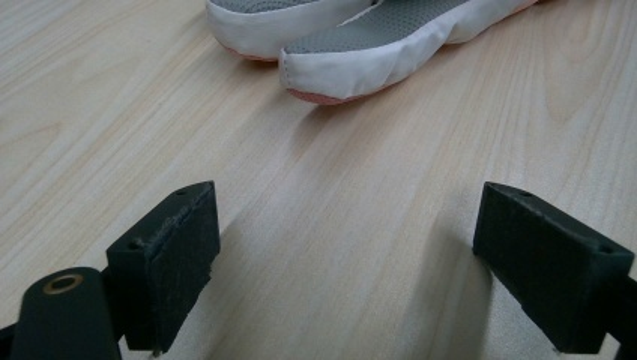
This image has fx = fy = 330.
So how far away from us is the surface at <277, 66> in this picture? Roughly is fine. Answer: 14 cm
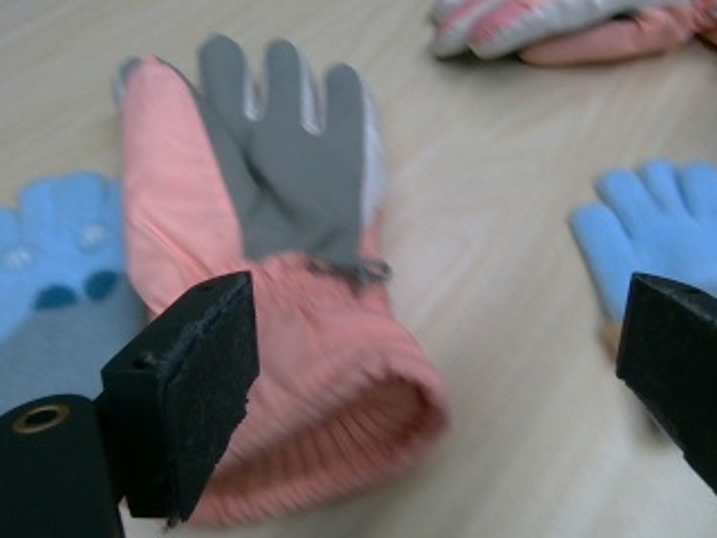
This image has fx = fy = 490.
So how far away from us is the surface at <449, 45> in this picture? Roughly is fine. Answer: 26 cm
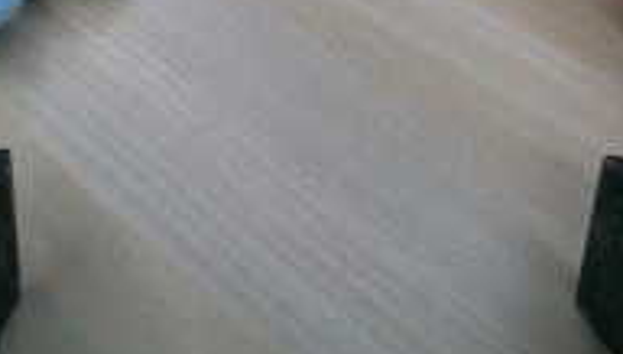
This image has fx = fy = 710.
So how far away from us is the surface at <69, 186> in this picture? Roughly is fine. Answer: 11 cm
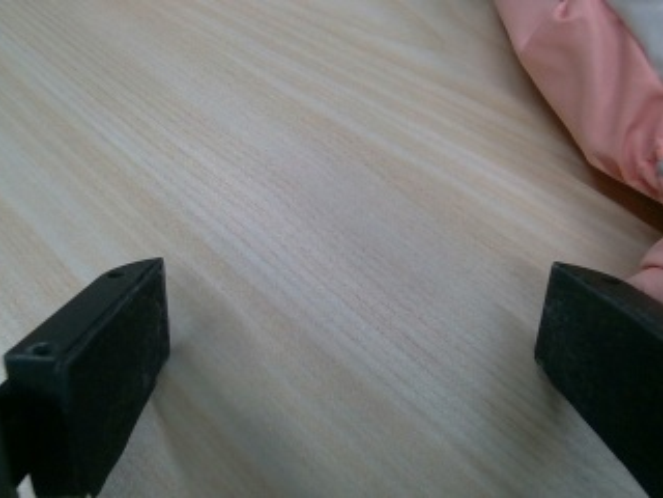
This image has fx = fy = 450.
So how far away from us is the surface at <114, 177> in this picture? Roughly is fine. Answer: 12 cm
